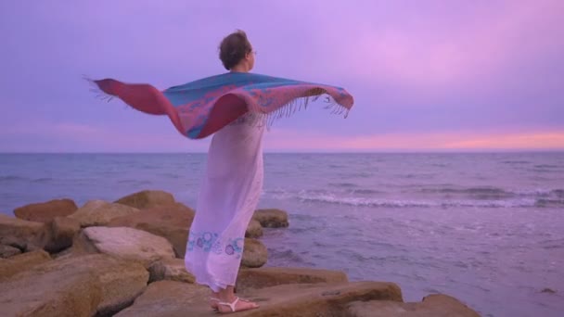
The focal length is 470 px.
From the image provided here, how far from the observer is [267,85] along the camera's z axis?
295 cm

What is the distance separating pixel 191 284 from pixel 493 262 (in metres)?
4.99

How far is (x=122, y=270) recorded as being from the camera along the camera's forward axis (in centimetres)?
457

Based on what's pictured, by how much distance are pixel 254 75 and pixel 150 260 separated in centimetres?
341

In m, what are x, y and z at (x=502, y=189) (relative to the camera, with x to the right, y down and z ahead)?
(9.94, 1.40, 21.03)

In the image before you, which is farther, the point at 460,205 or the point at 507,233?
the point at 460,205

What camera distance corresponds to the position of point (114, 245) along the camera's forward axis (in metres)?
5.75

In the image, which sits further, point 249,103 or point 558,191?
point 558,191

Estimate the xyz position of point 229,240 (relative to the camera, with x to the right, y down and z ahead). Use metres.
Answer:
(-0.36, 0.56, 3.18)

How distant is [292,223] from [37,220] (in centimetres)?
602

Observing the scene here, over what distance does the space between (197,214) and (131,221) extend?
193 inches

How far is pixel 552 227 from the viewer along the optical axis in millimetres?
10953

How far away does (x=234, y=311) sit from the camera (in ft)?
10.6

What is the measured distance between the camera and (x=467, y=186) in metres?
22.3

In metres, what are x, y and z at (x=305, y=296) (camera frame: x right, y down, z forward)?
(0.18, 1.05, 3.55)

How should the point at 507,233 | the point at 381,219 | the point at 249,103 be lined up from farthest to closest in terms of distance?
the point at 381,219 → the point at 507,233 → the point at 249,103

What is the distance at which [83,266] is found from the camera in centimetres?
423

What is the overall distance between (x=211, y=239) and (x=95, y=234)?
10.9 ft

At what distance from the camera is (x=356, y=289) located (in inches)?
141

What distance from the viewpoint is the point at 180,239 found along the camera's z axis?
7180mm

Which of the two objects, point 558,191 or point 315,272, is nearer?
point 315,272

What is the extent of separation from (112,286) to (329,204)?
13053 mm

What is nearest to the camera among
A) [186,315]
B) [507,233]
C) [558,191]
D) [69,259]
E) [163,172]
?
[186,315]
